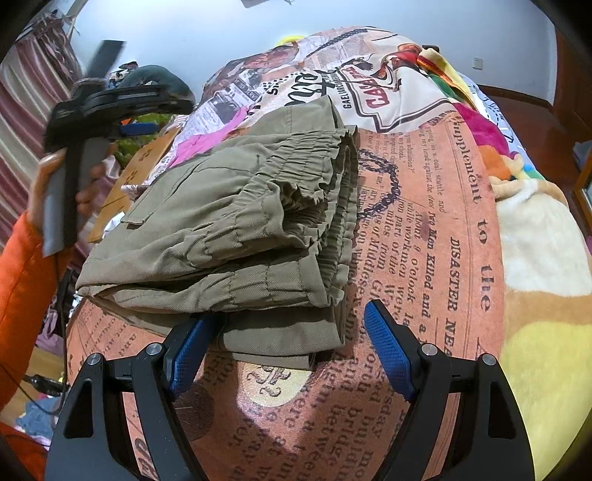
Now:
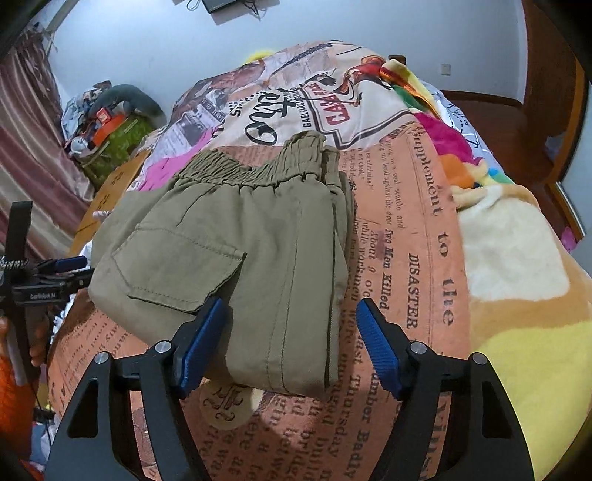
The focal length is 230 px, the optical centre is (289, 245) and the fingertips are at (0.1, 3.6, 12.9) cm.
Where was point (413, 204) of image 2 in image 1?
[454, 190]
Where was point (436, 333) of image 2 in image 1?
[474, 318]
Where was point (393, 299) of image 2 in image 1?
[436, 280]
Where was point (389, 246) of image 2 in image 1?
[433, 228]
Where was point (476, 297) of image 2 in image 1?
[511, 286]
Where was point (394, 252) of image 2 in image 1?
[437, 234]
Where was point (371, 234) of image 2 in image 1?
[416, 215]
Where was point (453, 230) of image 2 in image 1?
[492, 219]
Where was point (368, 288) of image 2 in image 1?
[414, 266]
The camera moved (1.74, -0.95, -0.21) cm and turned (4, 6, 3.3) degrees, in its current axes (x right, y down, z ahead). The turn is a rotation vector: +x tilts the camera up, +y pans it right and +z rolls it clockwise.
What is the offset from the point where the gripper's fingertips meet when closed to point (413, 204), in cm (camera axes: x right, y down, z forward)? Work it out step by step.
In image 1: (454, 190)
Lens distortion: too large to triangulate
Depth ~ 20.3 cm
Right of the camera ~ 12.4 cm
Down from the camera ~ -4.1 cm
Offset = (right, down, depth) - fingertips = (12.4, -4.1, 20.3) - (0.1, 3.6, 12.9) = (12.3, -7.7, 7.4) cm
Between the fingers? no
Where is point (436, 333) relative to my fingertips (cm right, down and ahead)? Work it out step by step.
In image 1: (474, 318)
Lens distortion: too large to triangulate
Depth ~ 12.5 cm
Right of the camera ~ 10.1 cm
Down from the camera ~ 6.1 cm
Offset = (right, down, depth) - fingertips = (10.1, 6.1, 12.5) - (0.1, 3.6, 12.9) = (10.0, 2.5, -0.4) cm
Between the fingers? no
